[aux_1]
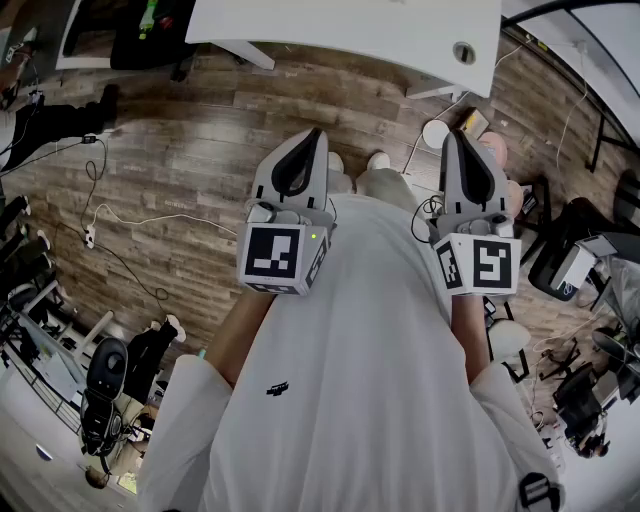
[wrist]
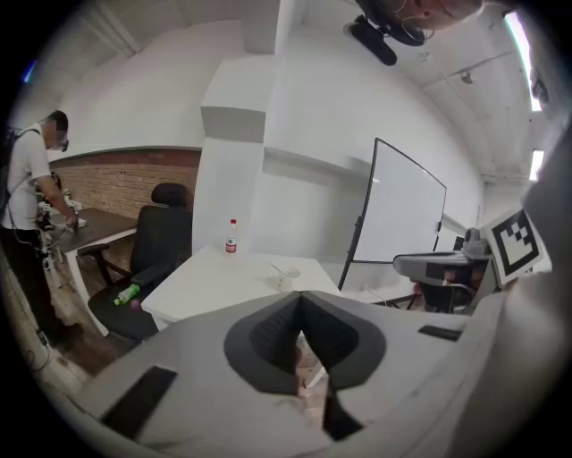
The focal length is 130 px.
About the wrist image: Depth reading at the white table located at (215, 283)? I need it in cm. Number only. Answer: 52.4
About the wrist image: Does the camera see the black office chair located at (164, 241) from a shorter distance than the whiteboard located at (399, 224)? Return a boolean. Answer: true
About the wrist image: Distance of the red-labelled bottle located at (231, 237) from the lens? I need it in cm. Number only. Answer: 73.6
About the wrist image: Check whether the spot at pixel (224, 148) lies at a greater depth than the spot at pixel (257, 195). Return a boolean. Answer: false
